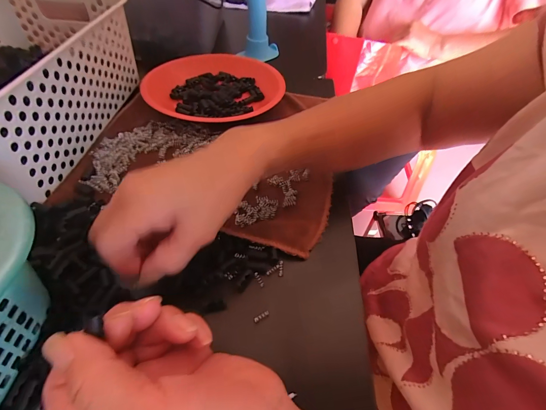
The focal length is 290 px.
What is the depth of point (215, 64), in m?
0.402
